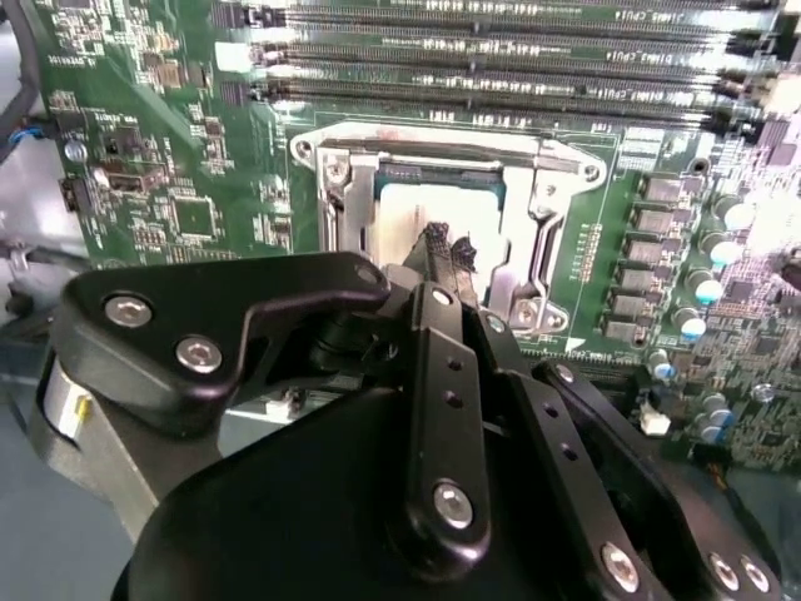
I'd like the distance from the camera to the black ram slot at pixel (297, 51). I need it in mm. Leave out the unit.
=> 149
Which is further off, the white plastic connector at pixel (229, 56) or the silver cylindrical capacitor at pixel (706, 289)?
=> silver cylindrical capacitor
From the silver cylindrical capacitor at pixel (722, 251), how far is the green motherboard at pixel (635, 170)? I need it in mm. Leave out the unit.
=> 38
